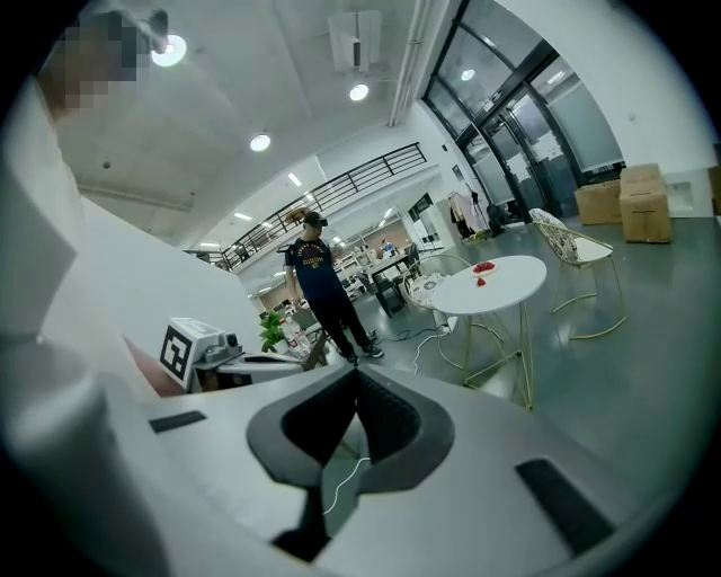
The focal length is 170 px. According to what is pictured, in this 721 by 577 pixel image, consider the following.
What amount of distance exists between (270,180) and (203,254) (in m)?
3.250

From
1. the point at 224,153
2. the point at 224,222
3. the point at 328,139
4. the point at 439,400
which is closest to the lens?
the point at 439,400

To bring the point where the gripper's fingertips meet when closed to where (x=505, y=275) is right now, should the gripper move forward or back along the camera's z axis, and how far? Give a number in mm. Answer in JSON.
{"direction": "forward", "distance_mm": 442}

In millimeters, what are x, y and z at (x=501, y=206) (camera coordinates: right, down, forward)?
(3669, -2059, 3405)

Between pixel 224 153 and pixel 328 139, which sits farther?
pixel 328 139

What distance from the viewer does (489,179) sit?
10.881ft

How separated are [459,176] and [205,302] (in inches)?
252.44

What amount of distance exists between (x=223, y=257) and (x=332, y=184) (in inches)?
178.31

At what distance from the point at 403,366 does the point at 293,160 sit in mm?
5857

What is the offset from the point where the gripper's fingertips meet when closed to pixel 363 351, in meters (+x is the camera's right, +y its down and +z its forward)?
(0.044, 0.674, 1.730)

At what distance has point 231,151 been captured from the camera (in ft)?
10.090

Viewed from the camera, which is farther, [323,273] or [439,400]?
[323,273]

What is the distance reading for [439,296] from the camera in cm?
71.7

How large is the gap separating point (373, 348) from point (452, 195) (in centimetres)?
469.0

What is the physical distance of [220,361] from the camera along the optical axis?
0.546ft

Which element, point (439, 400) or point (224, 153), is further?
point (224, 153)

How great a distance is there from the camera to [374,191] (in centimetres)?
469.1

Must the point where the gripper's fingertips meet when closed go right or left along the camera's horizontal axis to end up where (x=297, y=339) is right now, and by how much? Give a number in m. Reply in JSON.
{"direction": "left", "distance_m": 0.377}

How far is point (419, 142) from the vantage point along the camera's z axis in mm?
4414

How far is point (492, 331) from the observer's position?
1122mm

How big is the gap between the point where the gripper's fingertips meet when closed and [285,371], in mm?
114

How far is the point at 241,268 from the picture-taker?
16.821 feet

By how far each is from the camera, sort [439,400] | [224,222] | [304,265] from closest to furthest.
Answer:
[439,400] → [304,265] → [224,222]

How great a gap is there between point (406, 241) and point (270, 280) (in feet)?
15.691

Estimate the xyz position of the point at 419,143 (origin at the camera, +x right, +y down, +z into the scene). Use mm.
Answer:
(1953, -4676, 4436)

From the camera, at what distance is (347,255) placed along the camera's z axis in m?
5.414

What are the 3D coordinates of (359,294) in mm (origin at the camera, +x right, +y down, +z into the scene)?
(-2, 228, 4594)
